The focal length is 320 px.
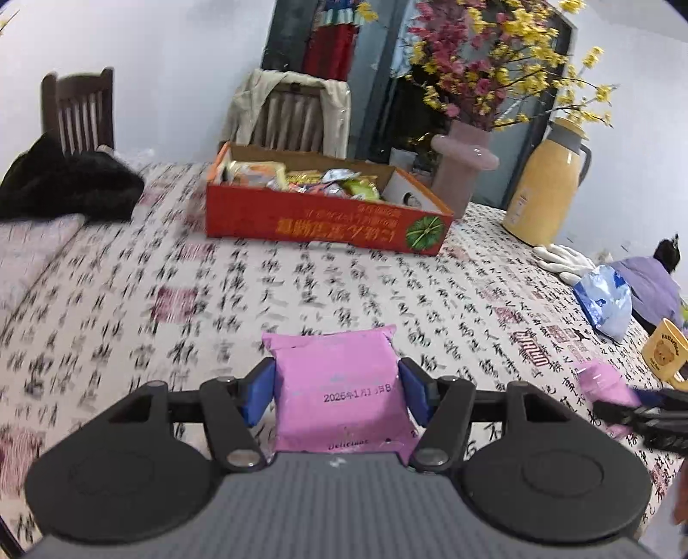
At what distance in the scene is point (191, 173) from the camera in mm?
533

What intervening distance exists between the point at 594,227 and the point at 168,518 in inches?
121.37

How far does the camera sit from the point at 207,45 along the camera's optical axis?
128.3 centimetres

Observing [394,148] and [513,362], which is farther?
[394,148]

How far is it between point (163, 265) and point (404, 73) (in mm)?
2623

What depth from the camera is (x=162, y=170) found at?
1.731 ft

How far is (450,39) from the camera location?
443 millimetres

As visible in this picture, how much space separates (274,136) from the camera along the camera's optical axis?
1.262 metres

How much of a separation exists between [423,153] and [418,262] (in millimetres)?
3739

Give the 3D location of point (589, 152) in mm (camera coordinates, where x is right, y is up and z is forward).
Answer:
(608, 320, 553)

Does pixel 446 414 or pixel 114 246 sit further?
pixel 114 246

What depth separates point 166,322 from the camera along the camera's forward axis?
242 mm

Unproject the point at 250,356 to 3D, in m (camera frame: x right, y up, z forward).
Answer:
(-0.068, -0.055, 0.238)

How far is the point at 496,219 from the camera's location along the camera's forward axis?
737 millimetres

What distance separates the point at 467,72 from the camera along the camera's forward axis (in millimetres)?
477

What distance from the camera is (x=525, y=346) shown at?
1.071ft

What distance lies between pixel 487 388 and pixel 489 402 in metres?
0.198

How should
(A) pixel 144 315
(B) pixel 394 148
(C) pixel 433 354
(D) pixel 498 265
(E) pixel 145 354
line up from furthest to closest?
(B) pixel 394 148
(D) pixel 498 265
(C) pixel 433 354
(A) pixel 144 315
(E) pixel 145 354

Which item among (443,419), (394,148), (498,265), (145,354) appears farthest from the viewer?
(394,148)

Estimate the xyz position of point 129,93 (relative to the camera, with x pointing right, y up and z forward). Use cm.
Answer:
(-105.4, 96.4, 114.3)

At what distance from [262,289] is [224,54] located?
1.751 meters

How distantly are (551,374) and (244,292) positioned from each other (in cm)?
34.0
